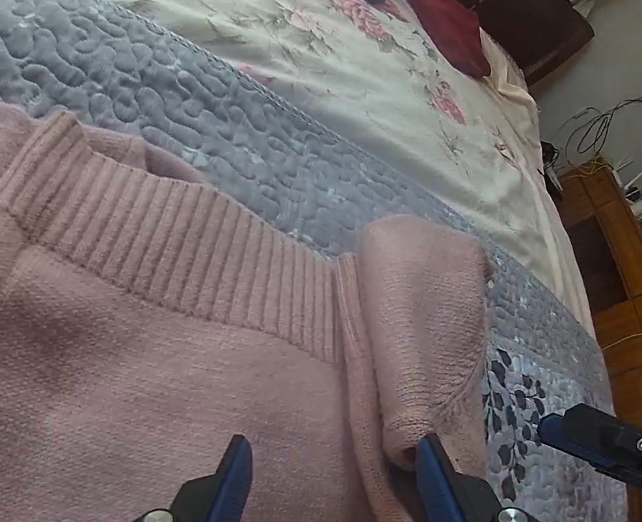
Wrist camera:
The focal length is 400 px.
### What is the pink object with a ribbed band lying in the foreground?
It is a knit sweater.

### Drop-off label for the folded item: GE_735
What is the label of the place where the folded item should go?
The folded item should go to the place labelled GE_735.

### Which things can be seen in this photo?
In view are a pink knit sweater, a grey quilted bedspread, a floral sheet, a dark red cloth, brown wooden furniture, some cables and parts of a gripper.

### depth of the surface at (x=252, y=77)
350 millimetres

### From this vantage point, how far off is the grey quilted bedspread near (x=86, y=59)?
226 millimetres

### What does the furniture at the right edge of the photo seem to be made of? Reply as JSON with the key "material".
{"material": "wood"}

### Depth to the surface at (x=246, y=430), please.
164 millimetres

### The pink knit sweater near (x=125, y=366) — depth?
157 millimetres

